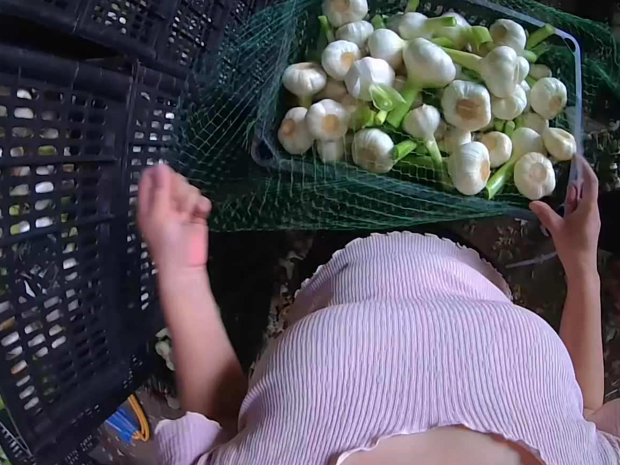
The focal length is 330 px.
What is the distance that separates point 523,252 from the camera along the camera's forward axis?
124.7 cm

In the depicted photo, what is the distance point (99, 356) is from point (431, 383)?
41.9 cm

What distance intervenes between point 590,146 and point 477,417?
1549 millimetres

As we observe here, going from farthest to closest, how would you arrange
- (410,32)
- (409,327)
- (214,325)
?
1. (410,32)
2. (214,325)
3. (409,327)

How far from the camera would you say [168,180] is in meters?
0.298

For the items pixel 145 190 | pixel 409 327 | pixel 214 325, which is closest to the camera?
pixel 409 327

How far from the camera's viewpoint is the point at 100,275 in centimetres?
35.9

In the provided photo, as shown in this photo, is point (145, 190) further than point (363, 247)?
No

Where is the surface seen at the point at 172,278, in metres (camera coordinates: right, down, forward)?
(-0.132, 0.045, 0.295)

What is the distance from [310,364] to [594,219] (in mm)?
338

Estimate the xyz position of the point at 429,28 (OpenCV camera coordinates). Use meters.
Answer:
(0.161, -0.277, 0.364)

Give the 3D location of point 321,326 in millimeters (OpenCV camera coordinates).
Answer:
(8, 69, 237)

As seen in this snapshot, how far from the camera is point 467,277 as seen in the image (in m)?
0.305

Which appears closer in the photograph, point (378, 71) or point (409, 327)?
point (409, 327)

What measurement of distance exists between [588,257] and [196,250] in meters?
0.424

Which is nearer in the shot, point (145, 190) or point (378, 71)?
point (145, 190)

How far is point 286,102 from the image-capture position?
1.393 feet

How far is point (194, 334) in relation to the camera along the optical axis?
311 millimetres

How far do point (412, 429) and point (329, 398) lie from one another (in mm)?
57

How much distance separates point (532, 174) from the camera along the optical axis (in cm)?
33.8

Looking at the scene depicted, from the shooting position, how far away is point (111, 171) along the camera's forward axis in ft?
1.133

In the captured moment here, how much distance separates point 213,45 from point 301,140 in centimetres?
58.8

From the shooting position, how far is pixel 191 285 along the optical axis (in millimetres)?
308
